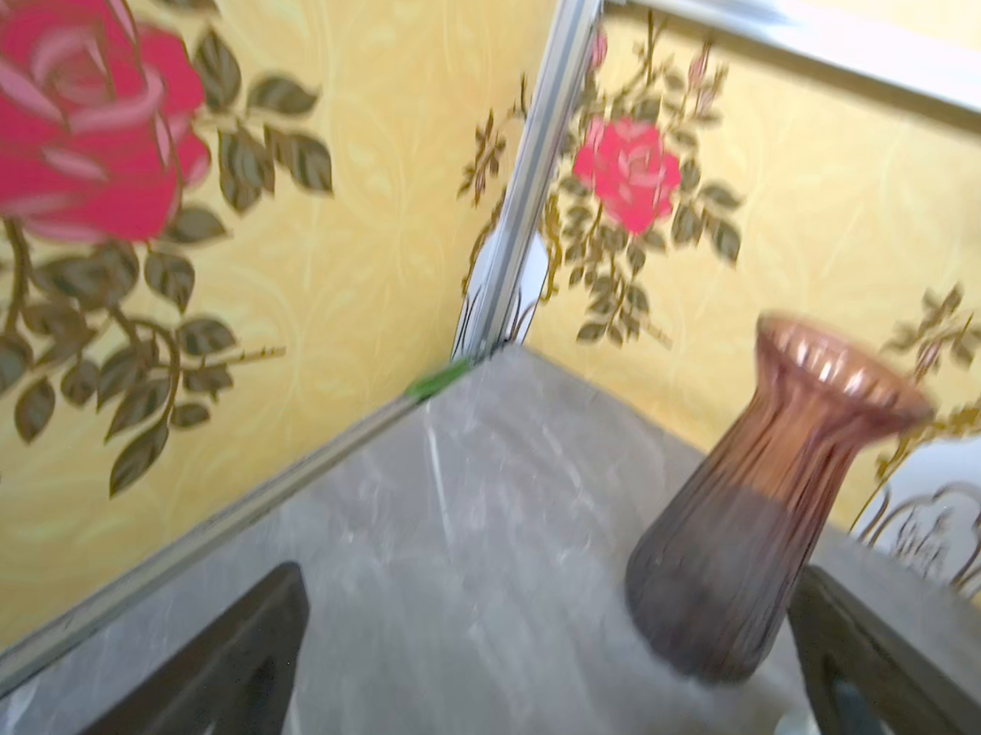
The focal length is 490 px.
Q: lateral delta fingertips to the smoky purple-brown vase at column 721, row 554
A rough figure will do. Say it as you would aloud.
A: Right: eleven centimetres.
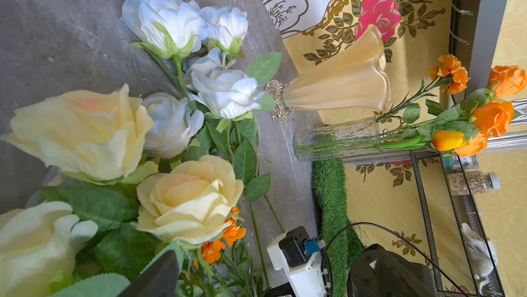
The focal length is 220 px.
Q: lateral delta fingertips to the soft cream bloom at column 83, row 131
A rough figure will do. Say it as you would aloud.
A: Left: eleven centimetres.
